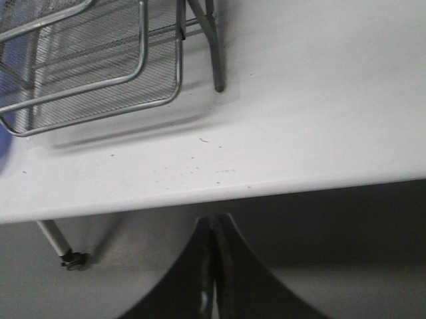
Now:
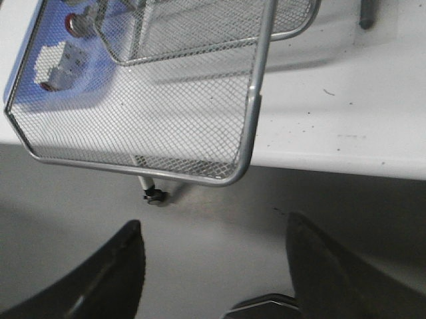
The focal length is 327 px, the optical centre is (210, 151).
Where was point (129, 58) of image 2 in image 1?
[26, 130]
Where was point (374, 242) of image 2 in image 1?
[282, 253]
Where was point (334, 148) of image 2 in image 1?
[215, 182]
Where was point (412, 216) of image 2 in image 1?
[306, 223]
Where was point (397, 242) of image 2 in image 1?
[299, 248]
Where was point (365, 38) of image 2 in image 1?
[221, 98]
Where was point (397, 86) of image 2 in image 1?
[247, 130]
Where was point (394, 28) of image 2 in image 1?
[239, 90]
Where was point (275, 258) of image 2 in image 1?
hidden
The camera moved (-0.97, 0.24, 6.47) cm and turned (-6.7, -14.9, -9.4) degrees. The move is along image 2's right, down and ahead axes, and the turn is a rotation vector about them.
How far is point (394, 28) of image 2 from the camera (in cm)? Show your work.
Match in image 1: (239, 90)
Lens distortion: small
Without the rotation = (239, 90) rotated by (6.7, 14.9, 9.4) degrees = (345, 58)
Disparity in x = 345 - 394 = -49 px
Pixels from centre = 345 - 210 = 135 px
Depth = (focal length · move right - pixels from centre · move ahead) / disparity = (327 · (-0.97) - 135 · 6.47) / (-49) = (-317.19 - 873.45) / (-49) = -1190.64 / (-49) = 24.3 cm
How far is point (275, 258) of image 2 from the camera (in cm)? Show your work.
Match in image 1: hidden, so can't triangulate
Depth by eye ≈ 103.0 cm
